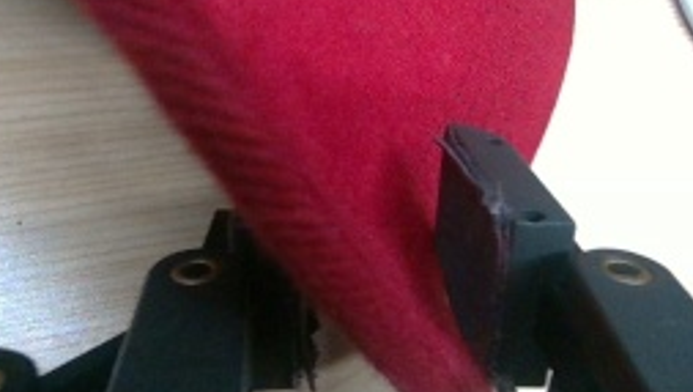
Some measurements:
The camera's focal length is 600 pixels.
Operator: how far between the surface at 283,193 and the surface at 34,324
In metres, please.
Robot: 0.068 metres
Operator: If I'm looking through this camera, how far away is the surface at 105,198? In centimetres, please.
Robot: 12.8 centimetres
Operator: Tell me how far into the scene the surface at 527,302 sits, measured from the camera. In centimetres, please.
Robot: 8.0 centimetres
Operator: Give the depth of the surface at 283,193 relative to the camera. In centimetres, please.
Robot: 7.9 centimetres
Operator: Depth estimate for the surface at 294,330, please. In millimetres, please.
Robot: 80 millimetres
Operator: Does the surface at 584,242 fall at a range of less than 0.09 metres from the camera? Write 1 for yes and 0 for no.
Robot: 0
